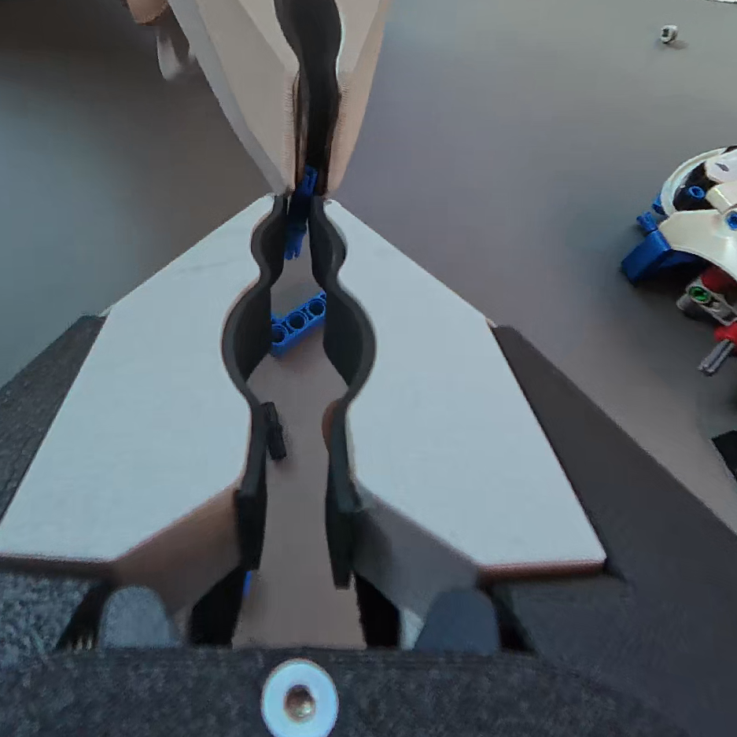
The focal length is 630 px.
- Say the depth of the spot at (685, 100). Tell me briefly.
- 11.2 in from the camera.
- Work out whether the spot at (635, 392) or the spot at (526, 416) is the more distant one. Tell me briefly.
- The spot at (635, 392) is more distant.
- The spot at (127, 28): how much farther than the spot at (53, 410)? Tell me briefly.
- by 6.2 in
- How far is it from the spot at (53, 410) over to the spot at (240, 35)? Tell me briefly.
- ~3.5 in
- Taking depth into account, what's the distance between the spot at (576, 106) and the spot at (526, 416)? Tell me briefly.
- Straight line: 9.1 in.
